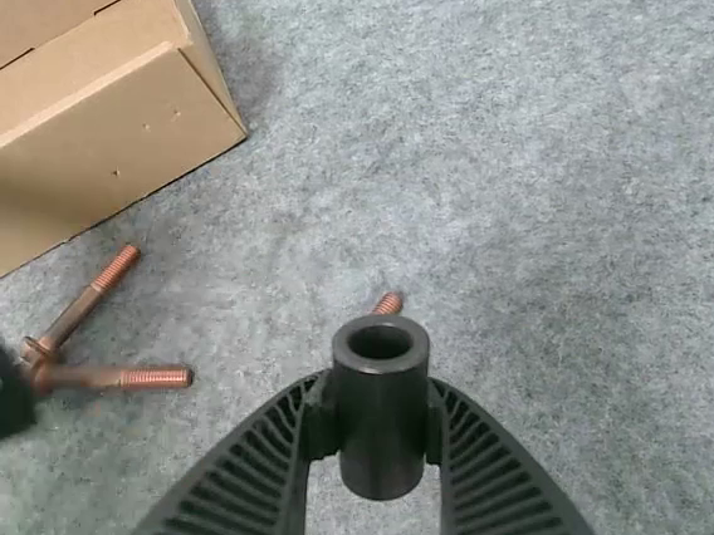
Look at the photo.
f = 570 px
Q1. How long is the black sleeve, measured along its longest visible side?
A. 4.1 cm B. 2.0 cm
A1. A

Q2. Not the length, the width: how wide is the black sleeve?
A. 0.6 cm B. 1.2 cm C. 2.5 cm D. 5.1 cm
A2. C

